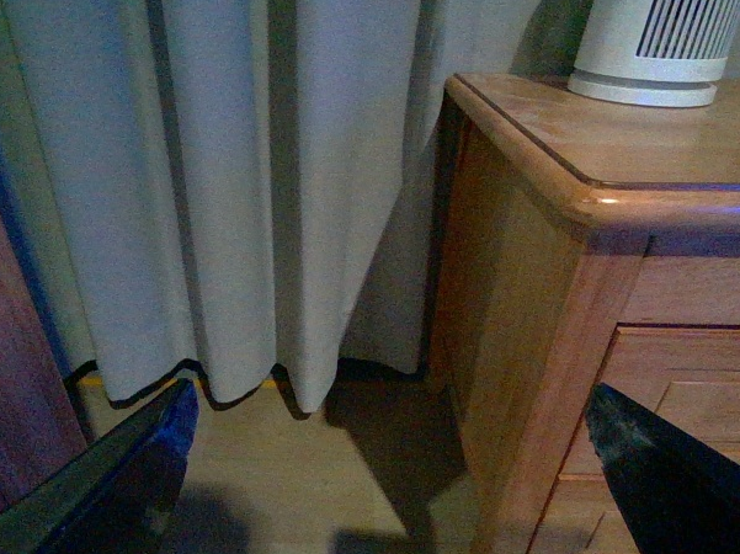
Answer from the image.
left/right shift for the drawer @ (x=681, y=373): Right by 220 millimetres.
